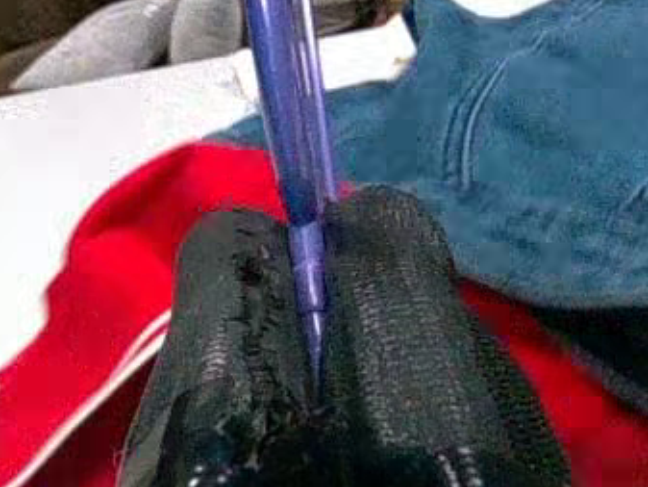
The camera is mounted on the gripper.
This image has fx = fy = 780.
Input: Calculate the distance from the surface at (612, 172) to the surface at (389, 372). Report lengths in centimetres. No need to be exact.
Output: Approximately 22 centimetres.
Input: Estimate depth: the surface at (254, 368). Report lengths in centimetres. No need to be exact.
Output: Approximately 6 centimetres.
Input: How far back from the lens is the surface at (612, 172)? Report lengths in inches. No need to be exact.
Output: Approximately 10 inches.
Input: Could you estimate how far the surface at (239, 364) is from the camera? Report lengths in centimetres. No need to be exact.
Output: Approximately 6 centimetres.
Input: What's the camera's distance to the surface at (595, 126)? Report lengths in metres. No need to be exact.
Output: Approximately 0.28 metres.
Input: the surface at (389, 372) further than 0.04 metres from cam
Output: Yes.
